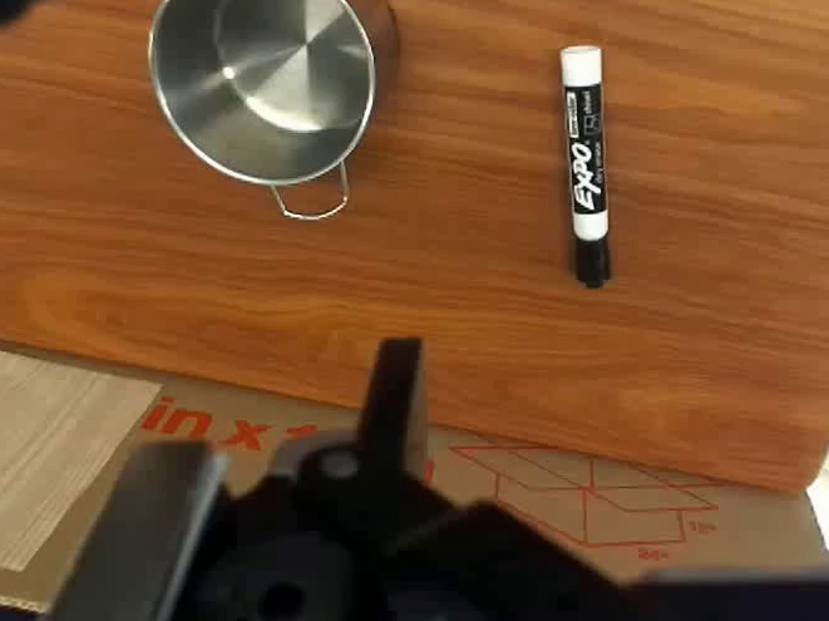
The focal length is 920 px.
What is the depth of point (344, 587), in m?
0.111
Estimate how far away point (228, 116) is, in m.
0.426
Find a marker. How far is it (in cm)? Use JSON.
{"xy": [582, 57], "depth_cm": 42.0}
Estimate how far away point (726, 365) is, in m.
0.497
